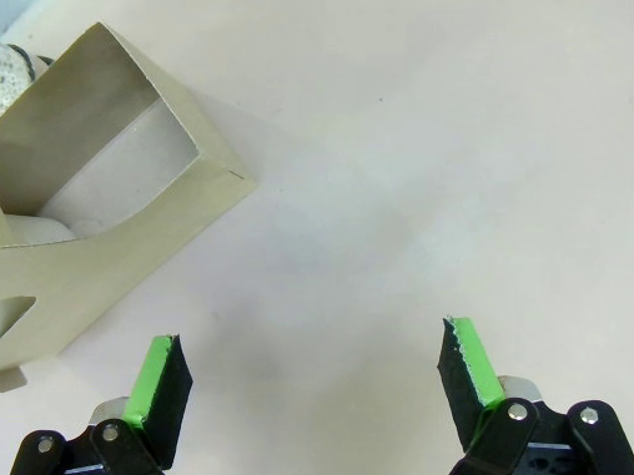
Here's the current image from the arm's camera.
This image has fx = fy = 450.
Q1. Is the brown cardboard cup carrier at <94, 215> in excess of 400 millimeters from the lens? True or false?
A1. False.

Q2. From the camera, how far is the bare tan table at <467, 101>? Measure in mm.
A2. 234 millimeters.

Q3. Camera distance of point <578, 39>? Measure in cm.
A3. 22.6 centimeters.

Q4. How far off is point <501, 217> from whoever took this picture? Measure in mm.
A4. 230 millimeters.

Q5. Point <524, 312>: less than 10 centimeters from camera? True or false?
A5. False.

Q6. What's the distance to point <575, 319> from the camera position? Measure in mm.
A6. 222 millimeters.

